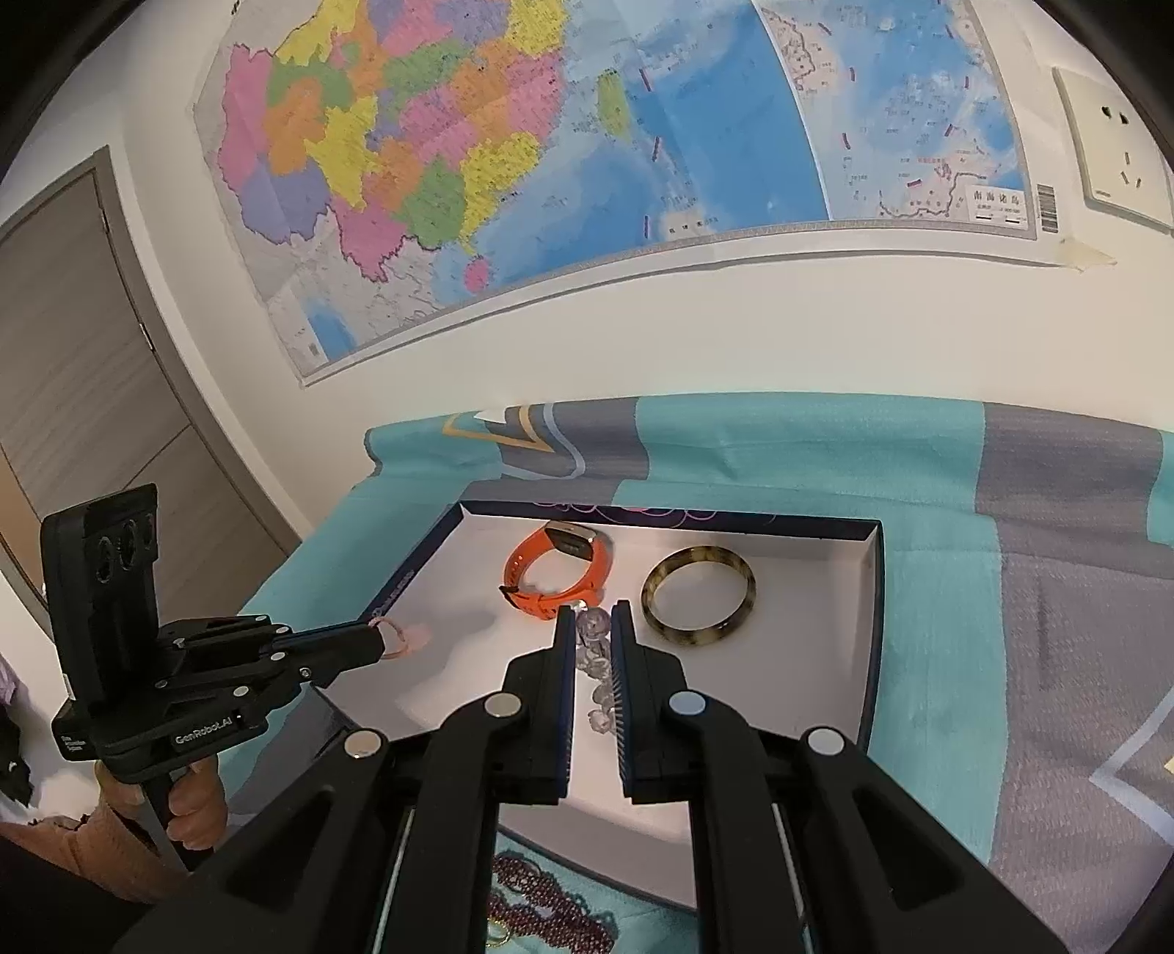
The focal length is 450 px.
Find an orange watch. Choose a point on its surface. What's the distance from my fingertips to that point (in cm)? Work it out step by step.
Where the fingertips would meet: pixel (593, 631), depth: about 12.9 cm
Orange watch: pixel (569, 538), depth: about 28.1 cm
Ahead = object depth - fingertip depth = 28.1 - 12.9 = 15.2 cm
Right of the fingertips: about -1.4 cm
Down from the fingertips: about -1.8 cm
Total distance = sqrt(ahead^2 + right^2 + down^2) = sqrt(15.2^2 + (-1.4)^2 + (-1.8)^2) = 15.4 cm
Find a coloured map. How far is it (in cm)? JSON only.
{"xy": [405, 160], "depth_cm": 27.5}
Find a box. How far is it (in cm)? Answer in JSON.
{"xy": [800, 664], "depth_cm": 18.2}
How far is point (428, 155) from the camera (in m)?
0.266
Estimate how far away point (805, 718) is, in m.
0.161
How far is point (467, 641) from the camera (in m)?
0.268
